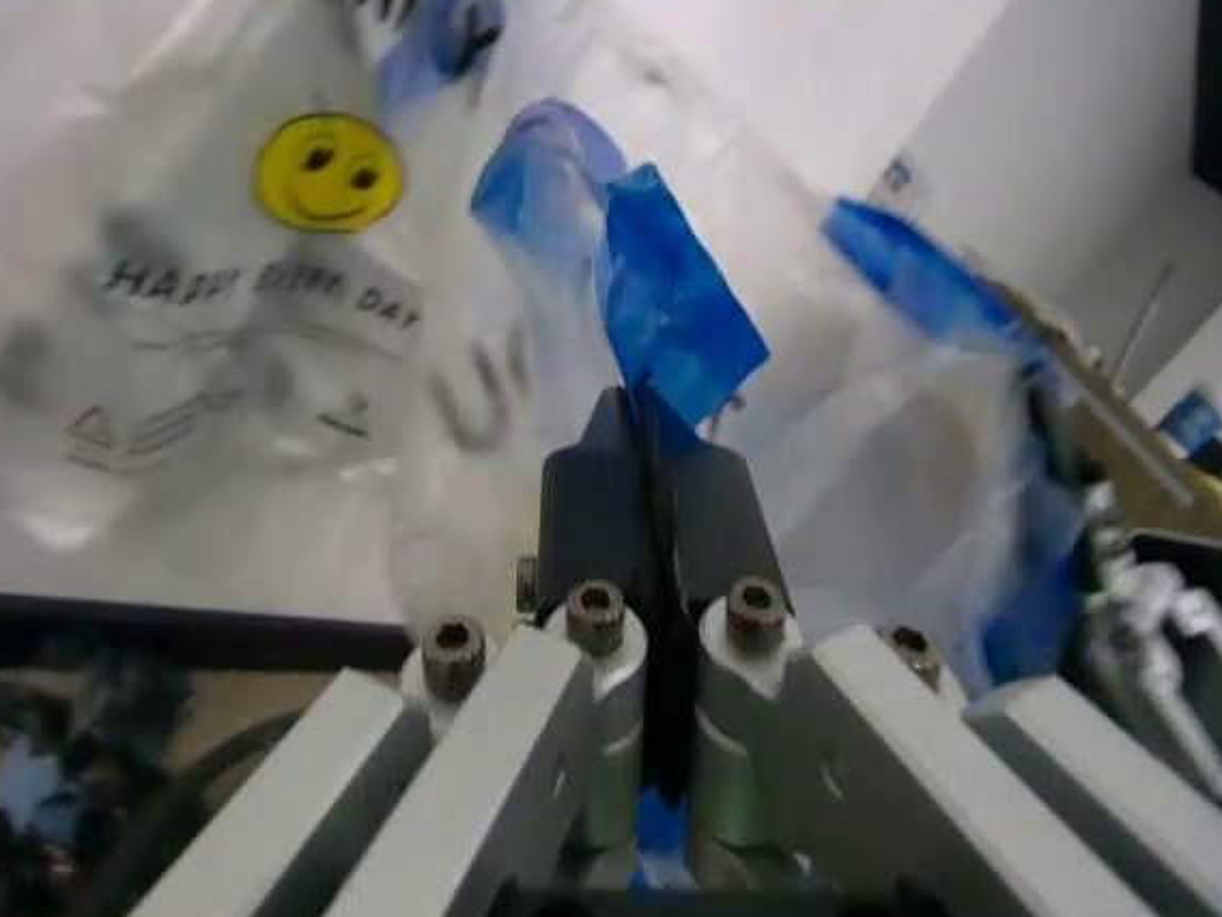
To grasp the yellow smiley at (328, 175), the gripper must open about 6.4 cm.
Along the camera's viewing axis, the yellow smiley at (328, 175) is 37.7 cm out.
